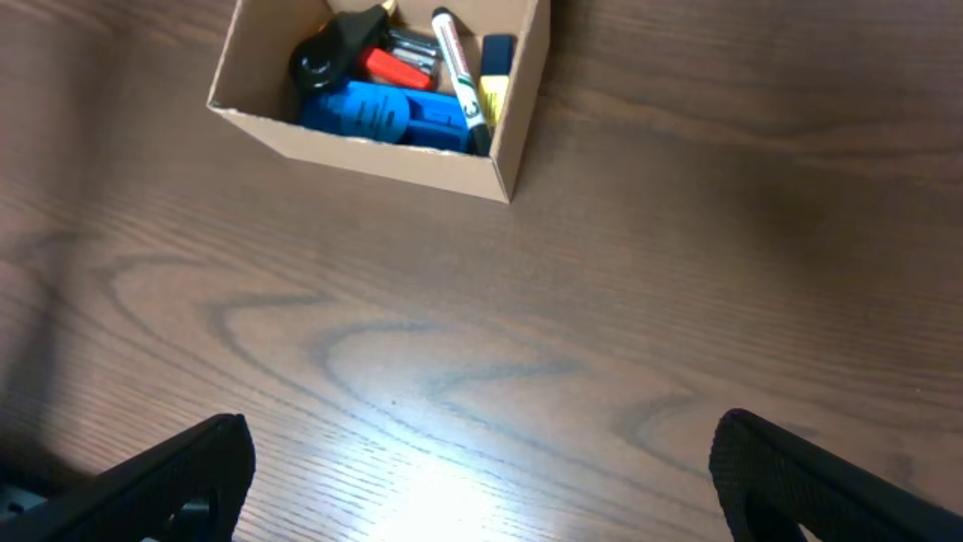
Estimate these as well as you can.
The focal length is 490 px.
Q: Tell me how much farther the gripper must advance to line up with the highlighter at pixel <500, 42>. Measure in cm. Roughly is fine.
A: Something like 34 cm.
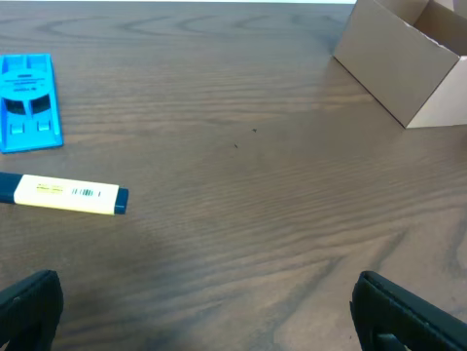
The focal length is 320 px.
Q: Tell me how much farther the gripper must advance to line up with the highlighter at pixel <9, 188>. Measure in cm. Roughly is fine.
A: Something like 14 cm.
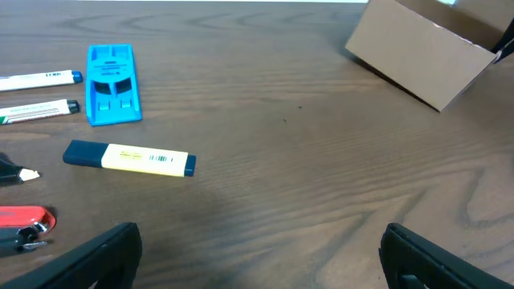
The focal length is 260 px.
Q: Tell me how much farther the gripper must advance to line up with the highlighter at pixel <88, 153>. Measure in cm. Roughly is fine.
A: Something like 14 cm.
